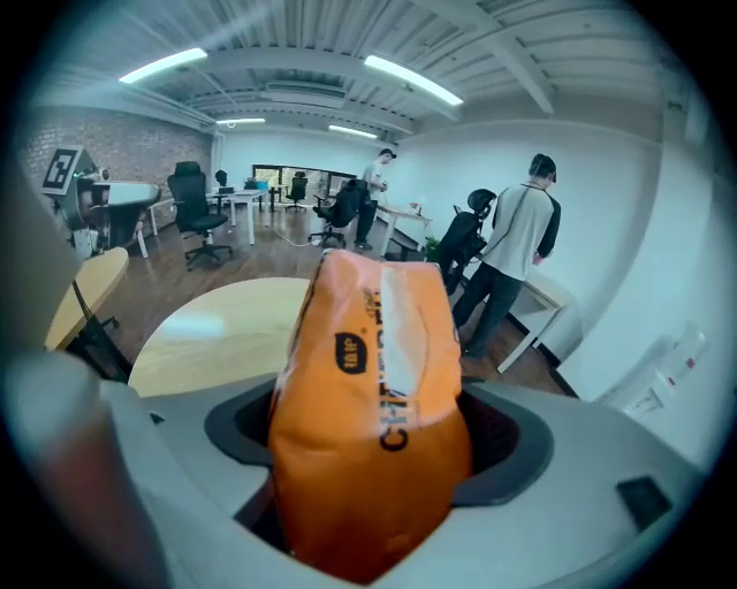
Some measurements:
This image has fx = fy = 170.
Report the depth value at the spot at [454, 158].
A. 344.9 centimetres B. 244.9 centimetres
B.
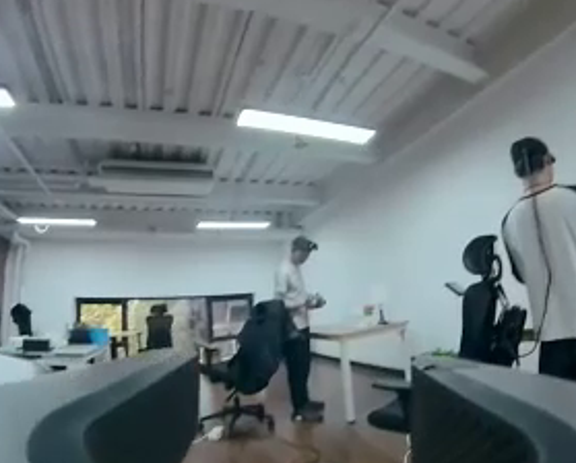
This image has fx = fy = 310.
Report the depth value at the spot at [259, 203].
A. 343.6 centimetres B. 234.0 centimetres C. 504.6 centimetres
C.
